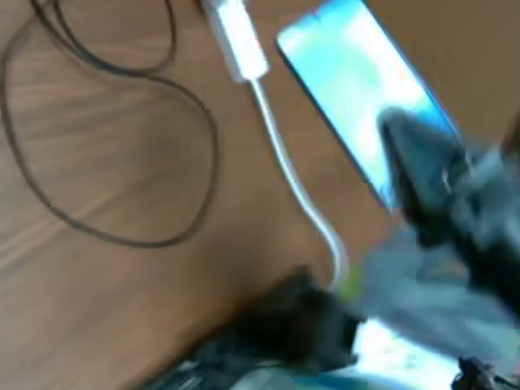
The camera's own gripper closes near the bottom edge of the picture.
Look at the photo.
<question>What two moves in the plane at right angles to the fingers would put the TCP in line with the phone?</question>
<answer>9.8 centimeters to the right; 0.7 centimeters up</answer>
